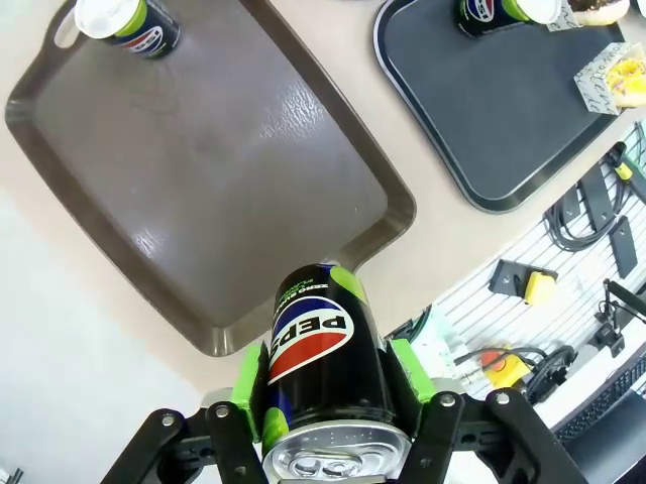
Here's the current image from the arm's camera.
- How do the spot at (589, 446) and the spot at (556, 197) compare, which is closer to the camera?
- the spot at (556, 197)
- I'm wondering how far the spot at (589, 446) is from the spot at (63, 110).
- 132.9 cm
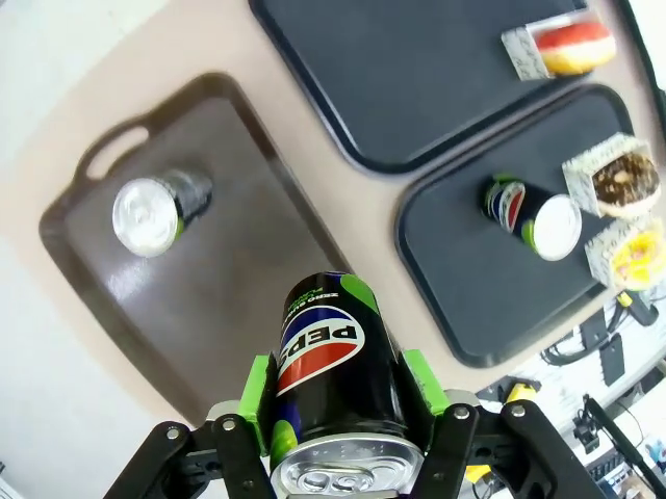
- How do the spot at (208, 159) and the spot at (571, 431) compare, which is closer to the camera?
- the spot at (208, 159)
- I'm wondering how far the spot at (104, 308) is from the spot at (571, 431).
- 107.3 cm
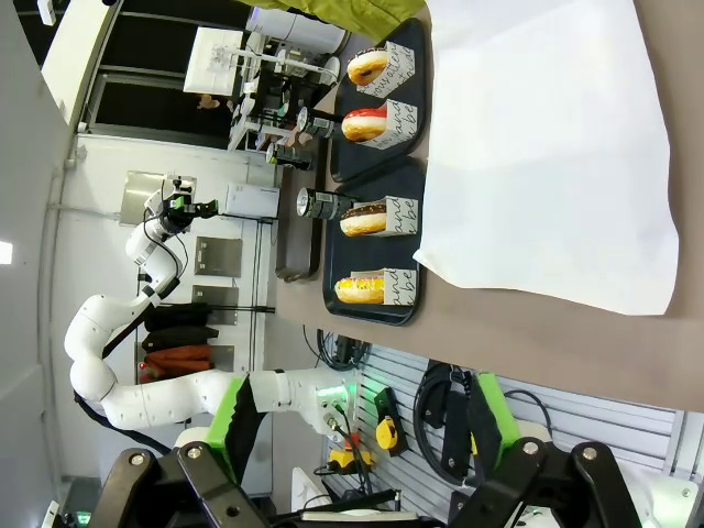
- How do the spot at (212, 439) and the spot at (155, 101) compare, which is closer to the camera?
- the spot at (212, 439)
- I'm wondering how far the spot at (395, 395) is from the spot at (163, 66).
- 414.5 cm
